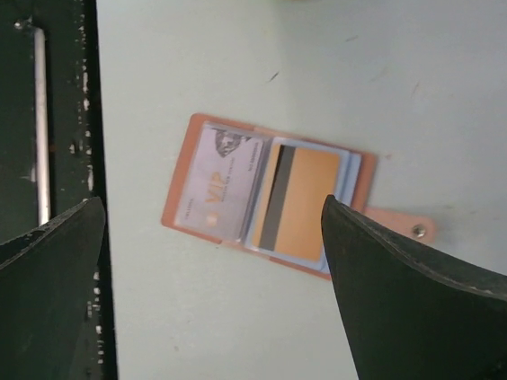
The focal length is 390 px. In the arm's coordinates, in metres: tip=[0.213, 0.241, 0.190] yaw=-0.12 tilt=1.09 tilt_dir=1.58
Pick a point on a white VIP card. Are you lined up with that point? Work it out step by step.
White VIP card: pixel (224, 171)
Spot straight below the gripper: (266, 221)
Error right in the picture ≈ -0.035 m
Error up in the picture ≈ 0.043 m
Picture right, in the arm's axes = (cos(yaw), sin(yaw)) = (cos(-0.12), sin(-0.12)) = (0.993, -0.120)
Picture up, in the arm's axes = (-sin(yaw), cos(yaw)) = (0.120, 0.993)
Move = error right × picture right + error up × picture up = -0.035 × (0.993, -0.120) + 0.043 × (0.120, 0.993) = (-0.030, 0.047) m
New position = tip + move = (0.213, 0.241) + (-0.030, 0.047) = (0.183, 0.288) m
Distance to move = √((-0.030)² + 0.047²) = 0.056 m
Lined up (within 0.02 m)? 0.056 ≥ 0.02, so no
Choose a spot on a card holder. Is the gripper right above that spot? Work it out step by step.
Card holder: pixel (258, 175)
Spot straight below the gripper: (266, 221)
Error right in the picture ≈ -0.006 m
Error up in the picture ≈ 0.039 m
Picture right, in the arm's axes = (cos(yaw), sin(yaw)) = (cos(-0.12), sin(-0.12)) = (0.993, -0.120)
Picture up, in the arm's axes = (-sin(yaw), cos(yaw)) = (0.120, 0.993)
Move = error right × picture right + error up × picture up = -0.006 × (0.993, -0.120) + 0.039 × (0.120, 0.993) = (-0.001, 0.039) m
New position = tip + move = (0.213, 0.241) + (-0.001, 0.039) = (0.212, 0.280) m
Distance to move = √((-0.001)² + 0.039²) = 0.039 m
Lined up (within 0.02 m)? 0.039 ≥ 0.02, so no
